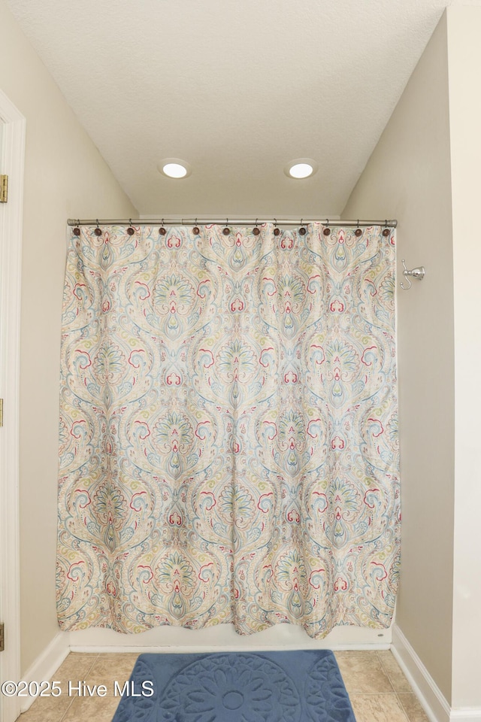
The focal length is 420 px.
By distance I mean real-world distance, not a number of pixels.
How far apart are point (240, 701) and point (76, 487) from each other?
1.06m

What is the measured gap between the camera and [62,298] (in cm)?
192

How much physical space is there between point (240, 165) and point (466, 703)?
2.63 meters

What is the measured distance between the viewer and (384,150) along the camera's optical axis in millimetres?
2158

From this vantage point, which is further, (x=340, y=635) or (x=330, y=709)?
(x=340, y=635)

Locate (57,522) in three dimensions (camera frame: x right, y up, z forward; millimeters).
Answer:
(-807, -711, 1872)

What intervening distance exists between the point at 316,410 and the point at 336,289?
56cm

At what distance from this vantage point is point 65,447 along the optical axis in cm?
188

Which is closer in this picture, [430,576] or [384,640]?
[430,576]

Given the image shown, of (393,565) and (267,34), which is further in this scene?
(393,565)

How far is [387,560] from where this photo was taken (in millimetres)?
1893

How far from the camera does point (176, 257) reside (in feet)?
6.38

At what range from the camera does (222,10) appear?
58.5 inches

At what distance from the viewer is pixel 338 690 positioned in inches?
65.2

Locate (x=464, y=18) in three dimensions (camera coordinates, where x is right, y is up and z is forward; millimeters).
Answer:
(781, 1192, 1479)

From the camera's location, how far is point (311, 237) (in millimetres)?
1914

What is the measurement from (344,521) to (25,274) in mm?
1670

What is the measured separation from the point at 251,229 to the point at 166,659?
194 cm

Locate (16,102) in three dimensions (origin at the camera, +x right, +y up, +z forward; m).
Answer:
(-0.81, 0.93, 1.53)

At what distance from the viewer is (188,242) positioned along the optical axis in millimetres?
1945

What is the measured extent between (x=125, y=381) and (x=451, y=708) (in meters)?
1.69
